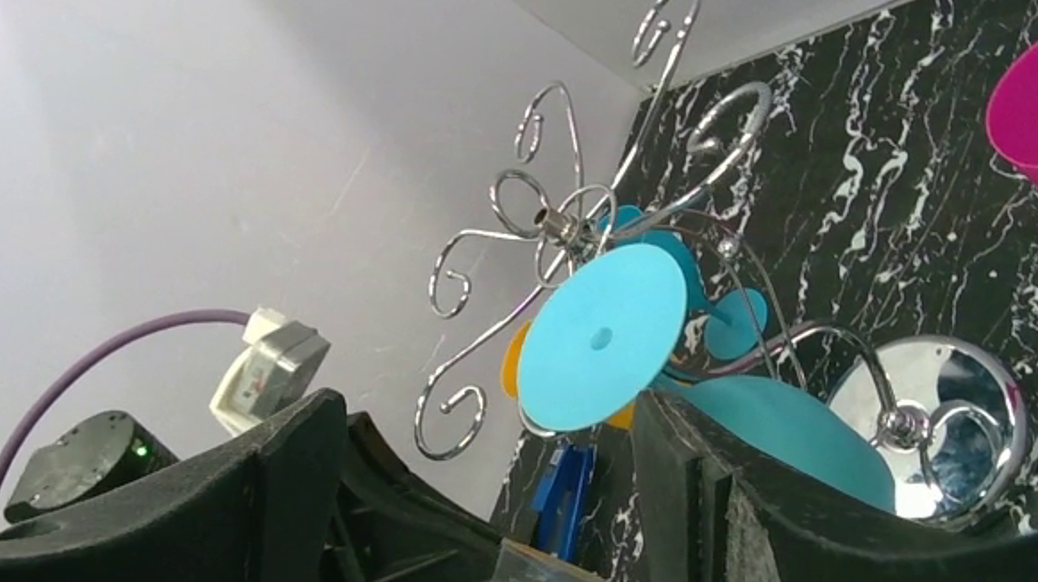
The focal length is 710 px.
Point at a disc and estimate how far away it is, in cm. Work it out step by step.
Location: (602, 338)
Edge pixels: (526, 413), (676, 263)
Size in pixels = sqrt((676 - 526)**2 + (413 - 263)**2) = 212 px
Physical size ~ 7.4 cm
Distance = focal length * physical size / size in pixels = 710 * 7.4 / 212 = 24.8 cm
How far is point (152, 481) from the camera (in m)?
0.092
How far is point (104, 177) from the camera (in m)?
0.716
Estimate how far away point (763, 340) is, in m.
0.622
